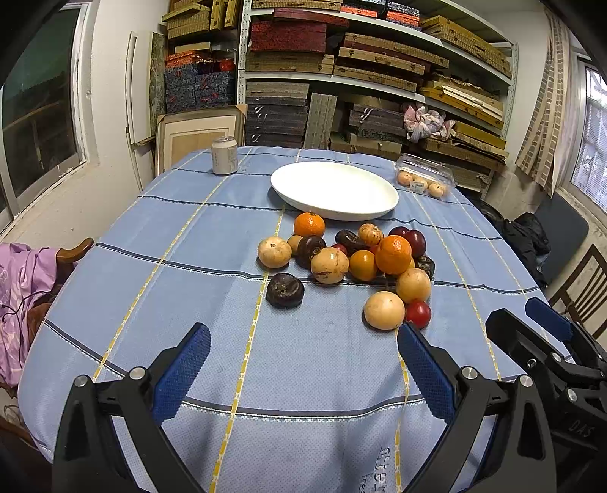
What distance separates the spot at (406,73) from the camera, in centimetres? I'd say 102.4 cm.
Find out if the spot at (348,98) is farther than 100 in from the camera no
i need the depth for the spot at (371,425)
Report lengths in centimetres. It's 15.6 cm away.
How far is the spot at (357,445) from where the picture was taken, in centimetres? About 14.3 cm.
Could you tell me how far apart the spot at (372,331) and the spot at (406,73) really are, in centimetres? Approximately 158.2 cm.
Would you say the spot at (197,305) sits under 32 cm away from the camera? yes
